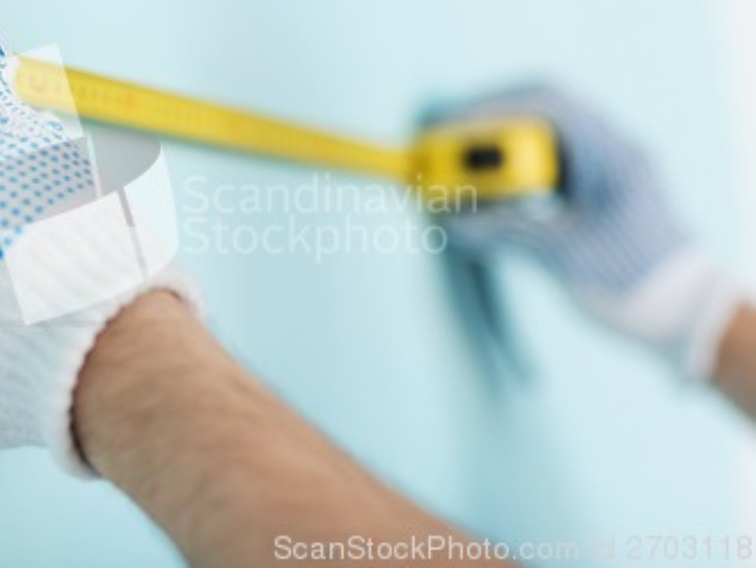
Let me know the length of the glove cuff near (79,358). About 89 millimeters
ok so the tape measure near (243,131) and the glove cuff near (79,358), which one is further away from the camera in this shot The tape measure
